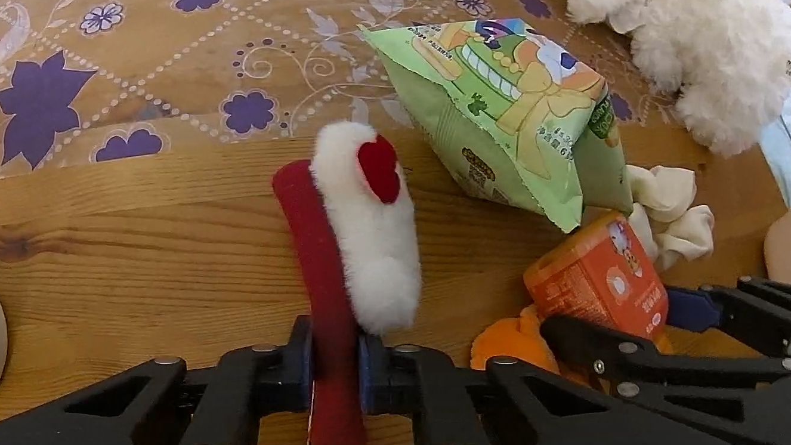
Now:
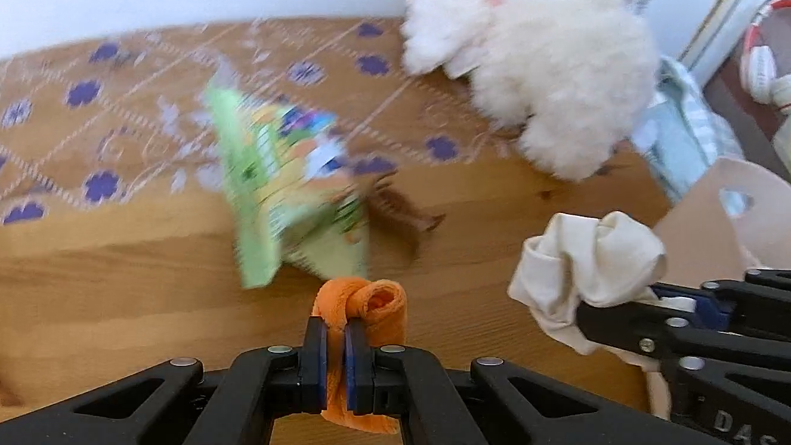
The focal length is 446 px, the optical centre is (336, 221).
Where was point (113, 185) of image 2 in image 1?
[267, 112]
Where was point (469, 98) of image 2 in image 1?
[630, 56]
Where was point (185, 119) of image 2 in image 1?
[350, 37]
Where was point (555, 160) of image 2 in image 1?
[715, 133]
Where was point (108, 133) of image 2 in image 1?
[246, 46]
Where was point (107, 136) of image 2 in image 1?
[245, 48]
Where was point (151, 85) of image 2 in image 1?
out of view
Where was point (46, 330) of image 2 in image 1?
[186, 318]
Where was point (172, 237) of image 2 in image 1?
hidden
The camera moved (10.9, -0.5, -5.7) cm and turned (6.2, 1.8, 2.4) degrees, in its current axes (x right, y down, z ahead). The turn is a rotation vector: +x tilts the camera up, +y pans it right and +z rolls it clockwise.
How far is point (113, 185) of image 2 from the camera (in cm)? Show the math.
Match in image 1: (267, 112)
Lens distortion: too large to triangulate
Depth ≈ 27.6 cm
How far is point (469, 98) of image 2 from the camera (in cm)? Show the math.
Match in image 1: (630, 56)
Lens distortion: too large to triangulate
Depth ≈ 37.5 cm
